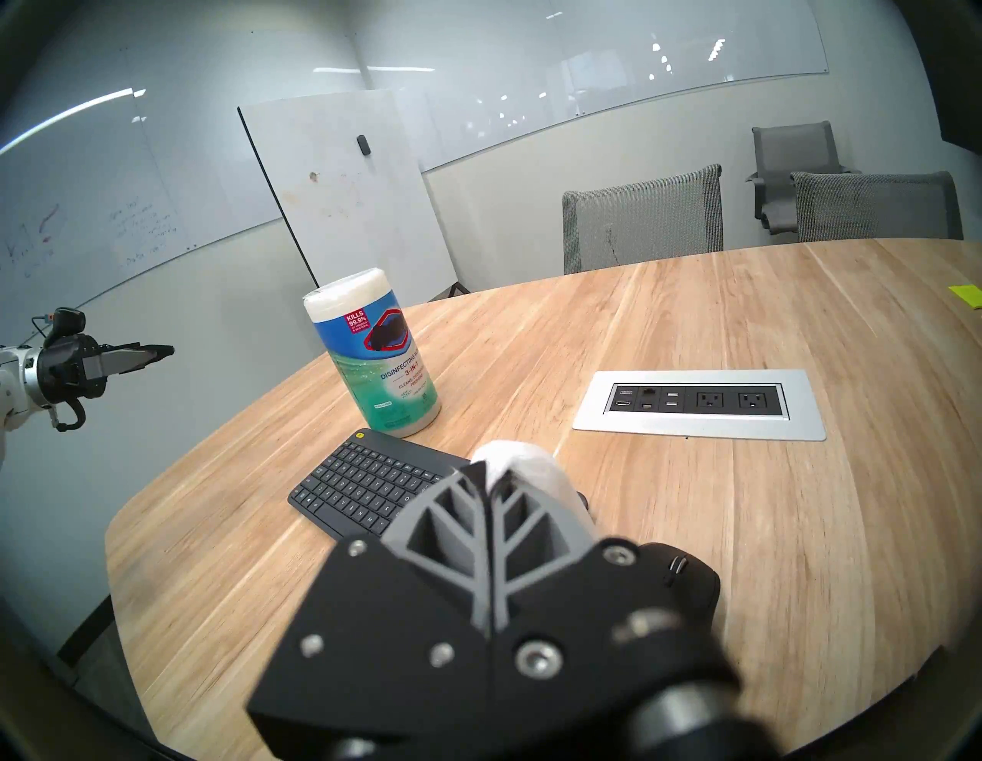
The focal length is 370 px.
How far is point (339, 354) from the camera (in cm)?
44.3
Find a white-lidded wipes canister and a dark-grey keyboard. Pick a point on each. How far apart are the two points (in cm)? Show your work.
White-lidded wipes canister: pixel (356, 313), depth ≈ 42.4 cm
Dark-grey keyboard: pixel (356, 492), depth ≈ 40.3 cm
Difference in the image plane ≈ 20.2 cm
Depth difference = 42.4 - 40.3 = 2.1 cm
Total distance = sqrt(difference in the image plane^2 + depth difference^2) = sqrt(20.2^2 + 2.1^2) = 20.3 cm
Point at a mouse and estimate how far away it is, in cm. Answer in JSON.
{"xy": [693, 582], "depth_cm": 21.2}
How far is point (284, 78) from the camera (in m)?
2.041
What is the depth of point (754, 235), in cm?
205.5
